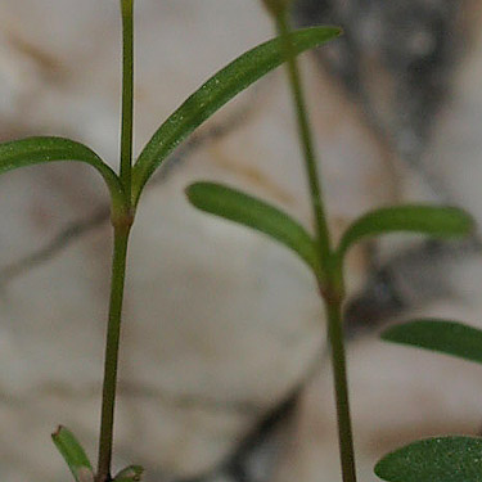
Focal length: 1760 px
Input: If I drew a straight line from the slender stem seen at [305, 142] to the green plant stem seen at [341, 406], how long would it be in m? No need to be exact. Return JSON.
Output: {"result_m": 0.02}
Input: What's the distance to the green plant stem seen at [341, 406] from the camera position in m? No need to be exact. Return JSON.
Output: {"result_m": 0.10}
